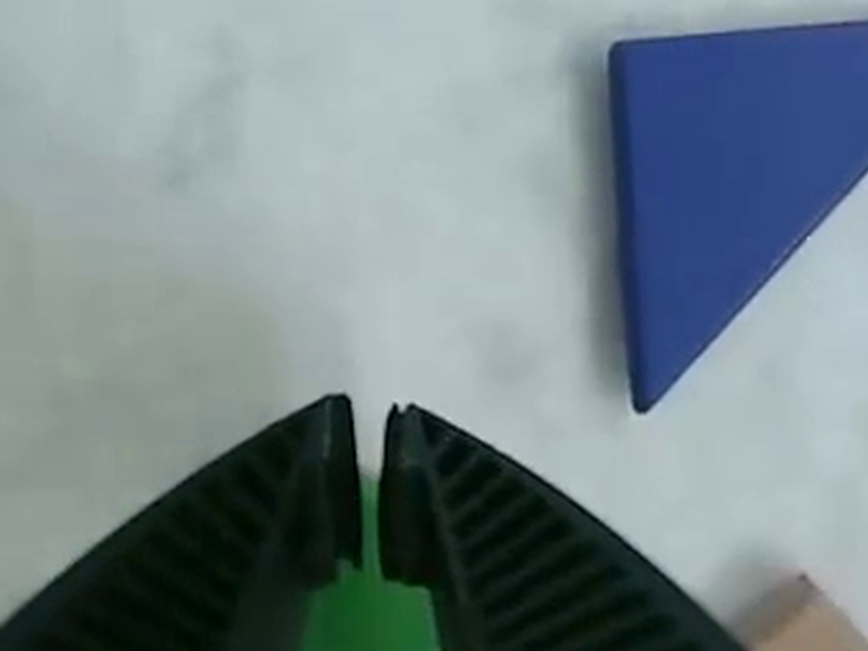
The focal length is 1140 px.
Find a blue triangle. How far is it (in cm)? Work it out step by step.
Location: (747, 130)
Endpoints: (632, 41), (824, 216)
Apparent size = √((824 − 632)² + (216 − 41)²) = 260 px
True size ≈ 3.2 cm
Depth = focal length × true size ÷ apparent size = 1140 × 3.2 ÷ 260 = 14.0 cm
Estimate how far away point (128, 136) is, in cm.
15.2
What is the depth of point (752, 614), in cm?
15.0
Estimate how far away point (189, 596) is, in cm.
9.8
